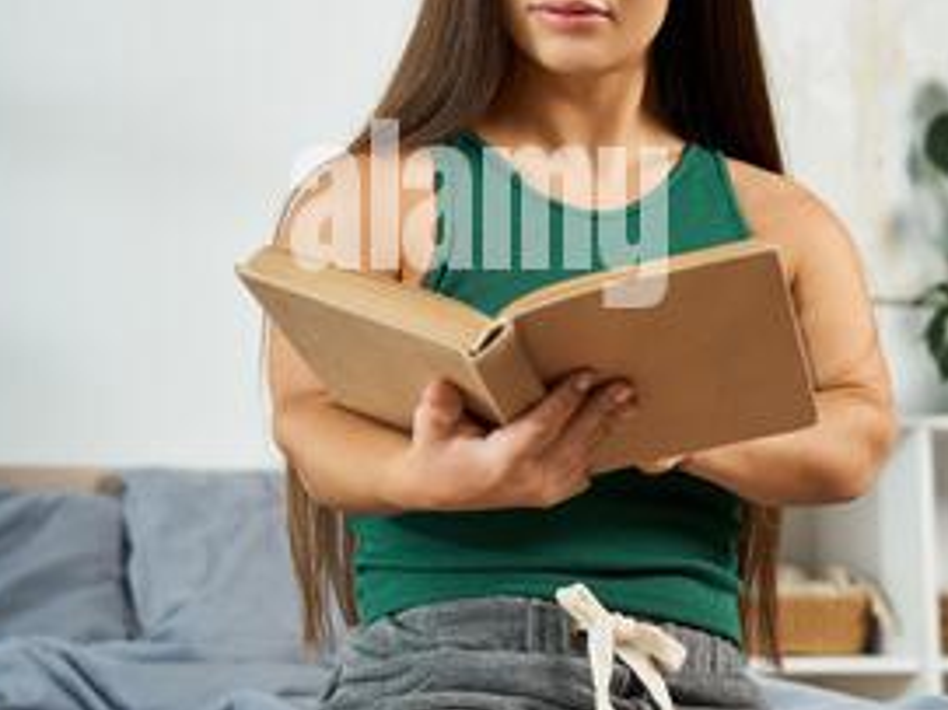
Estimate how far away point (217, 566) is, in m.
2.81
